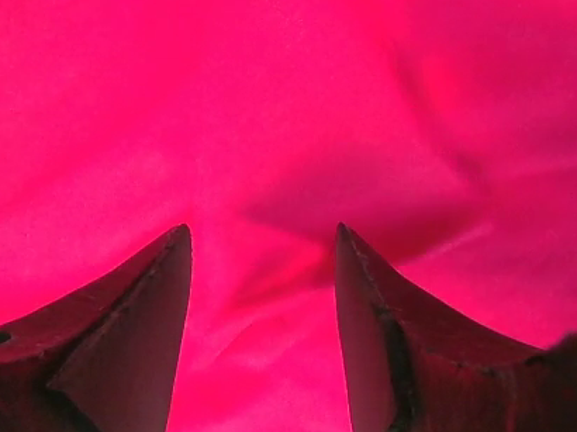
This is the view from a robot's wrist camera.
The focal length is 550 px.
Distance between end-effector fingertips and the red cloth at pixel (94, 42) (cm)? 8.5 centimeters
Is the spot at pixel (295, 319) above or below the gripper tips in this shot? below
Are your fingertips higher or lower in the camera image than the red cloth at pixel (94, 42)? lower
